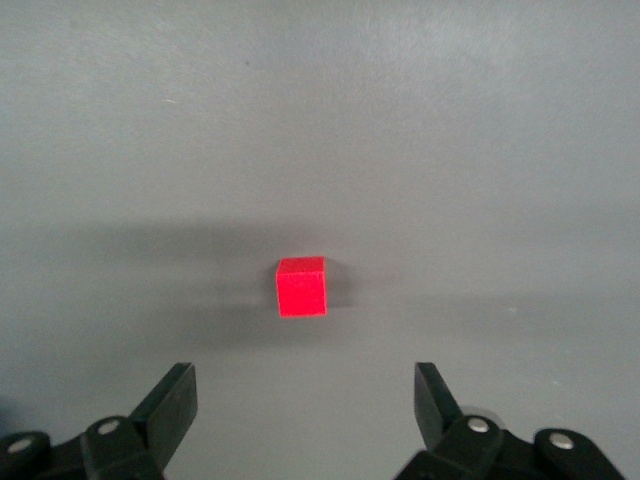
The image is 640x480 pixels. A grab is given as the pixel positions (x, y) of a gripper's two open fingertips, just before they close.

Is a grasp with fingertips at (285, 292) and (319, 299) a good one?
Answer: No

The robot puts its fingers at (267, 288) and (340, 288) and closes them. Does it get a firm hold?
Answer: Yes

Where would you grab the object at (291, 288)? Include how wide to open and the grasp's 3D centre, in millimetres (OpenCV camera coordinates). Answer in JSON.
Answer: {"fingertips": [[267, 284], [339, 278]], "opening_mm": 57, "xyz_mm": [-15, 31, 306]}

